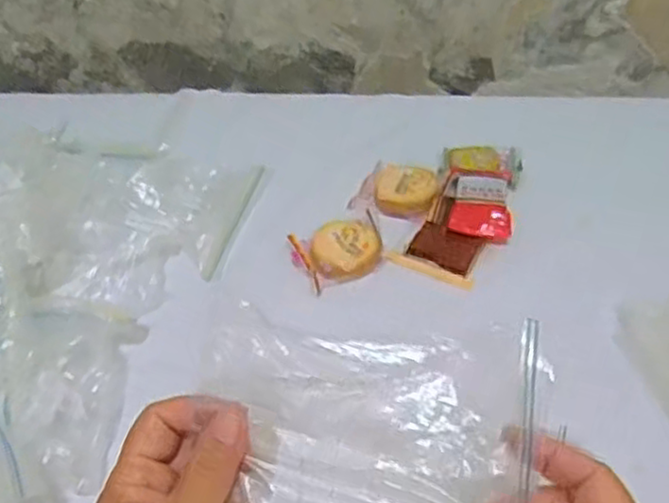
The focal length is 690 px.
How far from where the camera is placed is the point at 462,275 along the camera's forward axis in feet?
1.653

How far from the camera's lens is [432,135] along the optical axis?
0.607 m

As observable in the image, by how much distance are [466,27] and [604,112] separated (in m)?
0.233

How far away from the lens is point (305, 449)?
0.976 ft

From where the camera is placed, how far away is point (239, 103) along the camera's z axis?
685mm

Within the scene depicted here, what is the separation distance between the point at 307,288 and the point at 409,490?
22.7 centimetres

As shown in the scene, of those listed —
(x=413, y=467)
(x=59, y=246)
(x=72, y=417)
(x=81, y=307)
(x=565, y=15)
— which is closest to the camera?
(x=413, y=467)

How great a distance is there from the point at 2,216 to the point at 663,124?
537mm

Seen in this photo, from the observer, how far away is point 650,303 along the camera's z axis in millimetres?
467

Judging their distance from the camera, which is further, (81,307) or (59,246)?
(59,246)

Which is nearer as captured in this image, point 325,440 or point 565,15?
point 325,440

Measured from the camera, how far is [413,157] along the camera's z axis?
594 millimetres

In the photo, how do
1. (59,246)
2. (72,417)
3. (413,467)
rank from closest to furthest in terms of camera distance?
(413,467), (72,417), (59,246)

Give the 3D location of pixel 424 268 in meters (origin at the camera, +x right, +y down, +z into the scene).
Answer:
(0.066, 0.012, 0.509)

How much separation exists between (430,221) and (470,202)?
34mm

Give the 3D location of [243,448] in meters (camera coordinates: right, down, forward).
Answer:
(-0.039, 0.084, 0.296)

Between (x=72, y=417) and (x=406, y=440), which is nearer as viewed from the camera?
(x=406, y=440)

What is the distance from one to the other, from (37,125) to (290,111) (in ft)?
0.737

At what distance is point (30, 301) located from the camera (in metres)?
0.431

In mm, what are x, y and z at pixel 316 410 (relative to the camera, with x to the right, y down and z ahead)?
(-8, 66, 290)

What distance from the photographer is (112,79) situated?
0.877 m

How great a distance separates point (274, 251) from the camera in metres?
0.522

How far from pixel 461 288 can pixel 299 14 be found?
0.439 meters
